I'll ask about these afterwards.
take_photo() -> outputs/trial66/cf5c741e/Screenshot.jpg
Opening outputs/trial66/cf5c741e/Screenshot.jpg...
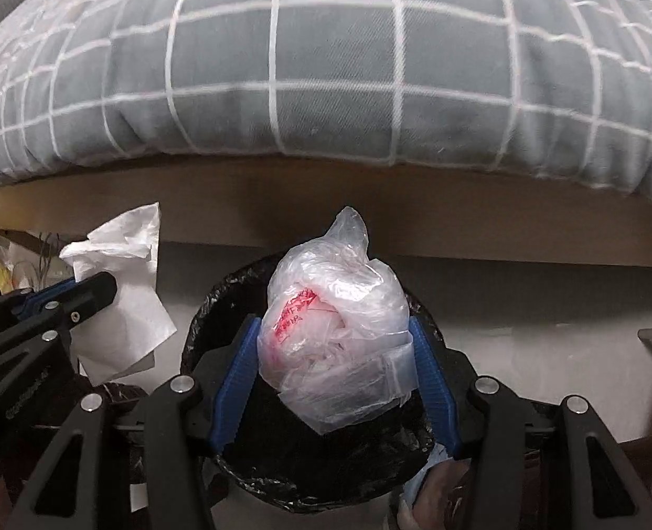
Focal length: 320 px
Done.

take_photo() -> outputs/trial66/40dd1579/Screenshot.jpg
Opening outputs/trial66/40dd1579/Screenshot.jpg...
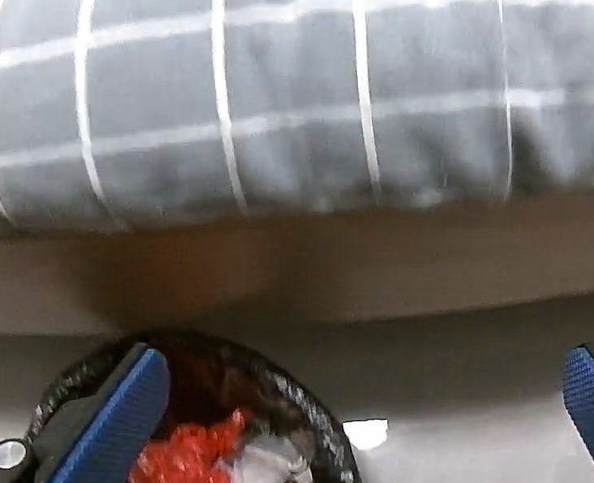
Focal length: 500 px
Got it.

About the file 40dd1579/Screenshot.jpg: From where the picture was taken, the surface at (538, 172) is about 15.9cm away.
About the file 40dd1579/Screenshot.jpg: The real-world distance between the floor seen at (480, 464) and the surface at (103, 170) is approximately 52.9cm.
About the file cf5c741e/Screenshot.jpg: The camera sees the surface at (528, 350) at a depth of 50.7cm.
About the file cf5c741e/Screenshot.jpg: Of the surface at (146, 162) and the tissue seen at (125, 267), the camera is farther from the surface at (146, 162).
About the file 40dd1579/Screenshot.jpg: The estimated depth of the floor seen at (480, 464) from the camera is 51.3cm.
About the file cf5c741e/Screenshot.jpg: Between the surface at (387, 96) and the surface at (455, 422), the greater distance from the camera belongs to the surface at (387, 96).
